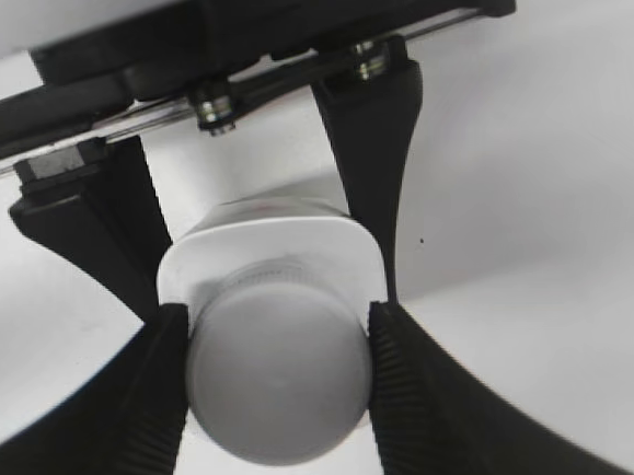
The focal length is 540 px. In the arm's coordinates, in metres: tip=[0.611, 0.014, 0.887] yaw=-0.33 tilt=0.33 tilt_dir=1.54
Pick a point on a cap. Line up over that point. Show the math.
Cap: pixel (278, 377)
Spot straight below the gripper: (280, 344)
Error right in the picture ≈ 0.002 m
Error up in the picture ≈ 0.001 m
Picture right, in the arm's axes = (cos(yaw), sin(yaw)) = (cos(-0.33), sin(-0.33)) = (0.946, -0.324)
Picture up, in the arm's axes = (-sin(yaw), cos(yaw)) = (0.324, 0.946)
Move = error right × picture right + error up × picture up = 0.002 × (0.946, -0.324) + 0.001 × (0.324, 0.946) = (0.002, 0.000) m
Target = tip + move = (0.611, 0.014) + (0.002, 0.000) = (0.613, 0.014) m
Length of the move = √(0.002² + 0.000²) = 0.002 m
Lined up to begin with (within 0.02 m)? 0.002 < 0.02, so yes
